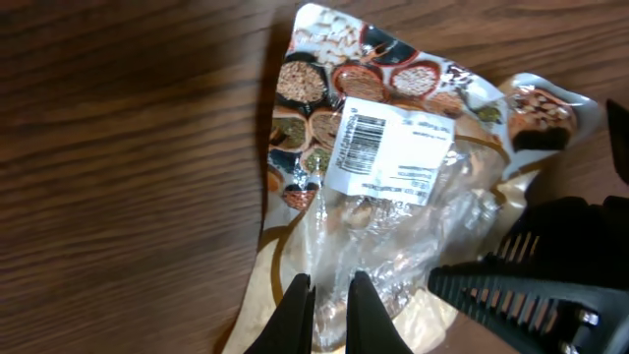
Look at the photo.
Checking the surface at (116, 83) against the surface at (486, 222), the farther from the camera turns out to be the surface at (486, 222).
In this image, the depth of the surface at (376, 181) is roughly 14.2 cm.
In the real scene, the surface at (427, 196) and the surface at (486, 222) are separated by 4.5 cm, point to point.
